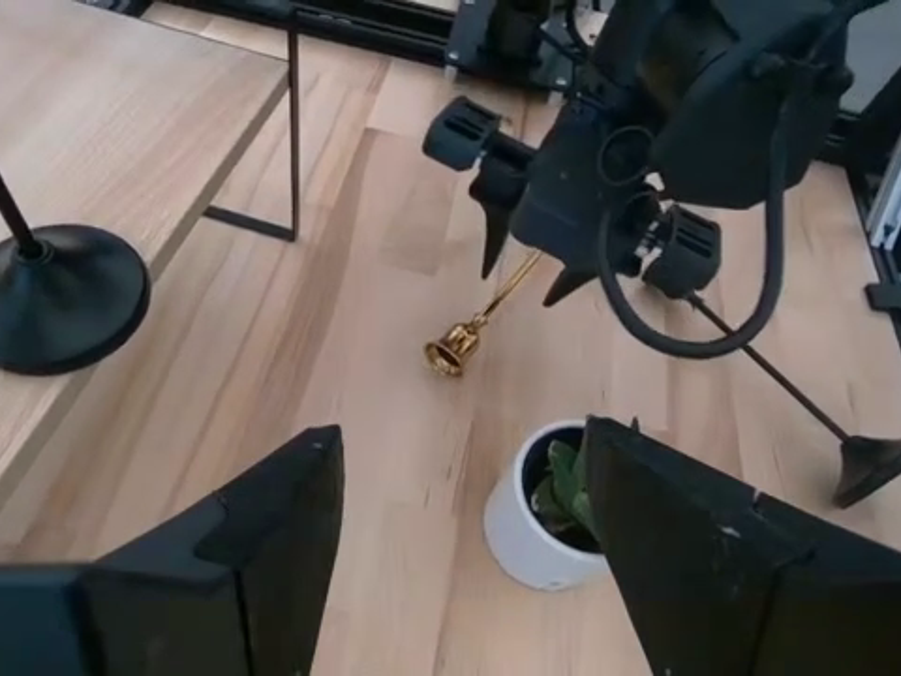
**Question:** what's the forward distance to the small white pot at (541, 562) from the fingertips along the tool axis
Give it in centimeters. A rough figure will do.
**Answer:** 16

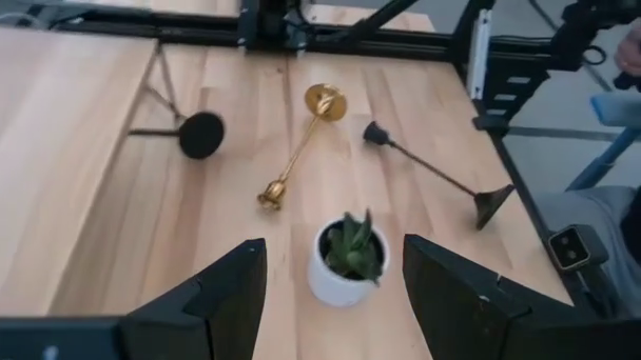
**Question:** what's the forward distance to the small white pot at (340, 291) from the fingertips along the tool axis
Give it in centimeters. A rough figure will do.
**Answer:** 18

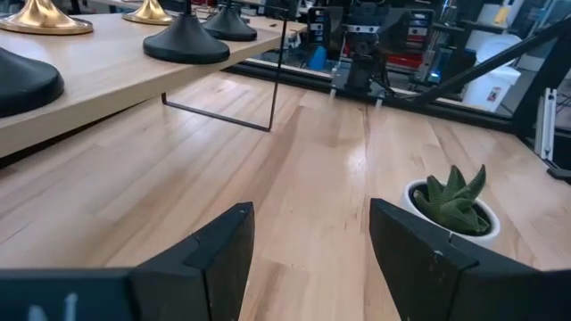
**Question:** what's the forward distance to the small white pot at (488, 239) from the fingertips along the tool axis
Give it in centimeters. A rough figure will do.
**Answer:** 9

